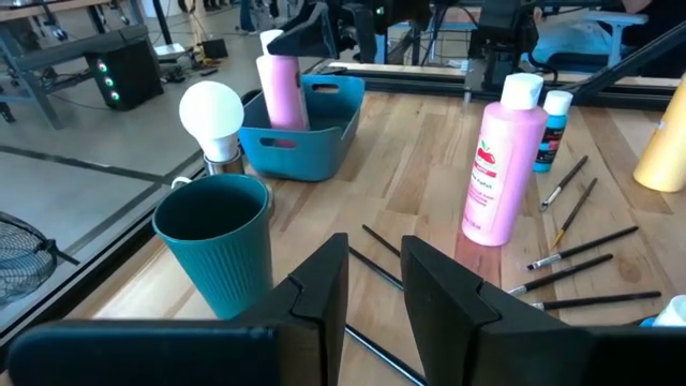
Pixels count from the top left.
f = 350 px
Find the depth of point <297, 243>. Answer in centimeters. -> About 36.5 cm.
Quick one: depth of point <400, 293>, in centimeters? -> Roughly 30.7 cm.
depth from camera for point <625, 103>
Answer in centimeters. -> 59.3 cm.
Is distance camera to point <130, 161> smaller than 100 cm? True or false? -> false
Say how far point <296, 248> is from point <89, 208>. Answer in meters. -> Around 2.085 m.
